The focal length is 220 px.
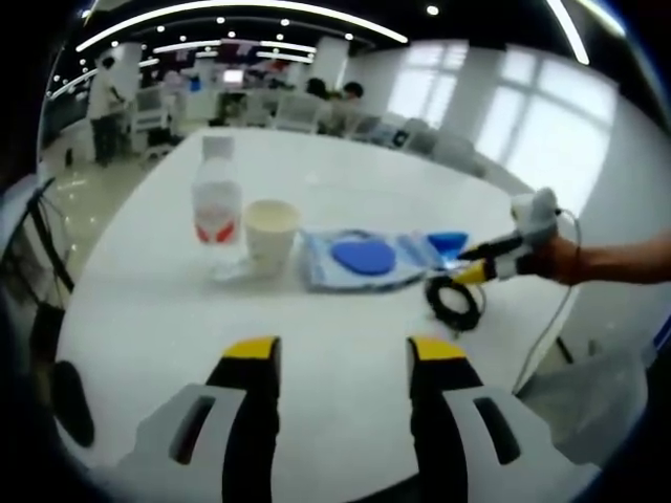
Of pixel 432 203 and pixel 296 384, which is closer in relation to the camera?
pixel 296 384

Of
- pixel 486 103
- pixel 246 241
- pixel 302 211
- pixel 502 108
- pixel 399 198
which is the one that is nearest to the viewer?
pixel 246 241

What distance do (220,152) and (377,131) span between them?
291.3cm

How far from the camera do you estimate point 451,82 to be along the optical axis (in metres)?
2.383

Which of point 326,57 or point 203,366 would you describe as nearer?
point 203,366

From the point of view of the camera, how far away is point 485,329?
29.6 cm

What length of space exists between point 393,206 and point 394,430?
488 millimetres

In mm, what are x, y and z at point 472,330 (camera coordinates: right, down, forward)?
(202, 130, 289)

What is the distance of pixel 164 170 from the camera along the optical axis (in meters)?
0.416

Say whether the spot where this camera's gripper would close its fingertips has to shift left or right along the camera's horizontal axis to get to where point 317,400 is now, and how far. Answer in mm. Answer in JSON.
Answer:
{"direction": "left", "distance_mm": 22}

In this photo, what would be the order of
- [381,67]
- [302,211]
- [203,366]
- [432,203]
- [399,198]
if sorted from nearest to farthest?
[203,366] < [302,211] < [399,198] < [432,203] < [381,67]

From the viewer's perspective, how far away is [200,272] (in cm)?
24.7

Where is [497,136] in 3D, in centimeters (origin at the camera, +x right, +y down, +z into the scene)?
(184.6, -132.4, 194.6)

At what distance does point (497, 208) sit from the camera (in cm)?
99.0

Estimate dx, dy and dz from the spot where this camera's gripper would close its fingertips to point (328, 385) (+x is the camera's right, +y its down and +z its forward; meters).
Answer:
(-0.012, 0.085, 0.066)

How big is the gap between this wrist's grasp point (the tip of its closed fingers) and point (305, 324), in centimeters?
12.7

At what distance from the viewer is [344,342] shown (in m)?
0.234

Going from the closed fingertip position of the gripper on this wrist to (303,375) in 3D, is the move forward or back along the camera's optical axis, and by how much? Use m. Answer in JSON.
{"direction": "forward", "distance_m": 0.068}

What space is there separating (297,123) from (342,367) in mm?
2440

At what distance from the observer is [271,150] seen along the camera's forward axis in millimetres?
670

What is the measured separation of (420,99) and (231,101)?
3326 millimetres

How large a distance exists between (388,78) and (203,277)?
5183 millimetres

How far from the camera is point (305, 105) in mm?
1987

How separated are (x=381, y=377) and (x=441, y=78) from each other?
3969 mm

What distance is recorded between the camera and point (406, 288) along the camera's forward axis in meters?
0.329

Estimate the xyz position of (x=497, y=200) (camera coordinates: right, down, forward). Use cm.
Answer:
(97.6, -29.6, 114.2)

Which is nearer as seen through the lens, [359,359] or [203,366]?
[203,366]
